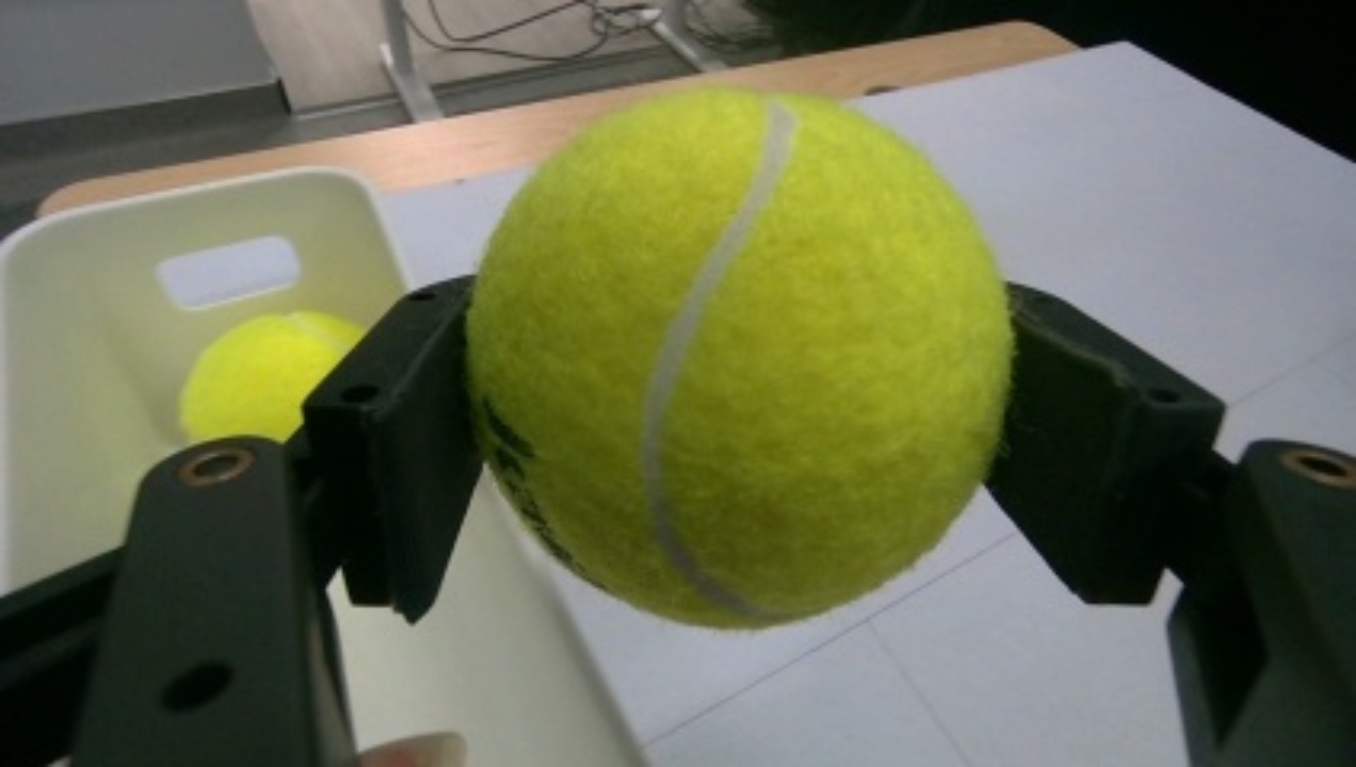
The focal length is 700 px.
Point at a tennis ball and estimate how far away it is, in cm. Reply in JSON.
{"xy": [740, 327], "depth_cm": 5.6}
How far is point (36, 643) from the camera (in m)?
0.063
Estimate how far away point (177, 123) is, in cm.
152.3
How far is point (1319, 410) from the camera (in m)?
0.336
